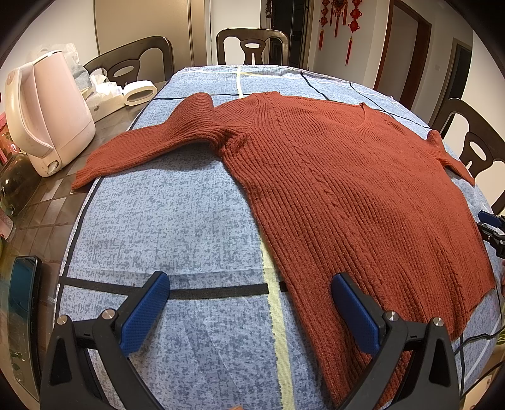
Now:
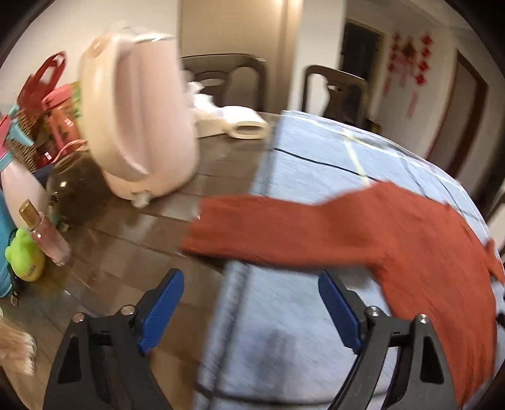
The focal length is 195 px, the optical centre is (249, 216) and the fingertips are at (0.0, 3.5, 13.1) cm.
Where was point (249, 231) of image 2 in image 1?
[108, 156]
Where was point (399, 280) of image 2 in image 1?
[251, 153]
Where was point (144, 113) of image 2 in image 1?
[44, 108]
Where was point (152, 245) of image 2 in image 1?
[57, 196]
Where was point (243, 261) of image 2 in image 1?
[100, 177]
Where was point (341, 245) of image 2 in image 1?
[172, 137]
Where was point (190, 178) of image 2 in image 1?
[88, 143]
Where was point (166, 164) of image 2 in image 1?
[65, 137]
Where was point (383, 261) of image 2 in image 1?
[216, 138]
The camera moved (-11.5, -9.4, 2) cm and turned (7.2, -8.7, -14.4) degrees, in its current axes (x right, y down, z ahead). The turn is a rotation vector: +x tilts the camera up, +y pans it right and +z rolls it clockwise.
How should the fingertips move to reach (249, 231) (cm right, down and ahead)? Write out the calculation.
In image 1: (108, 156)
Lens distortion: too large to triangulate
Estimated depth ≈ 18.6 cm
Right of the camera = (x - centre x) * depth / focal length = (249 - 249) * 18.6 / 195 = 0.0 cm
Down from the camera = (y - centre y) * depth / focal length = (231 - 216) * 18.6 / 195 = 1.4 cm
From the fingertips = (right, down, depth) - fingertips = (0.0, 1.4, 18.6) - (0.0, 3.5, 13.1) = (0.0, -2.1, 5.5) cm
Between the fingers? no
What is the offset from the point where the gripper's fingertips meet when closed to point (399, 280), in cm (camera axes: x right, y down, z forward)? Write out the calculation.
In image 1: (251, 153)
Lens distortion: too large to triangulate
Estimated depth ≈ 14.9 cm
Right of the camera ≈ 15.4 cm
Down from the camera ≈ 6.5 cm
From the fingertips = (right, down, depth) - fingertips = (15.4, 6.5, 14.9) - (0.0, 3.5, 13.1) = (15.4, 3.0, 1.8) cm
Between the fingers? no
